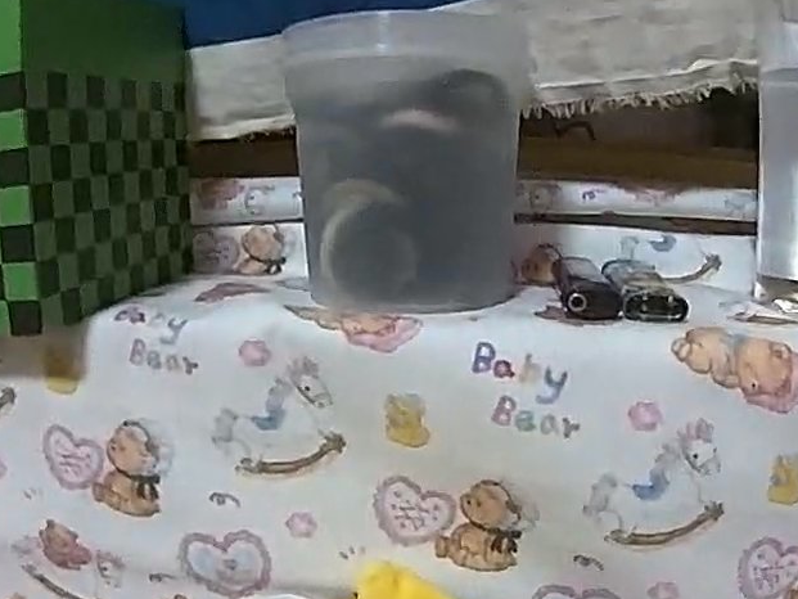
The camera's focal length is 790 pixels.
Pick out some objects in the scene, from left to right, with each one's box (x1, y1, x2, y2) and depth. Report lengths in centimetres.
- translucent plastic container: [283, 10, 532, 312], 25.2 cm
- black key fob: [555, 257, 623, 323], 25.7 cm

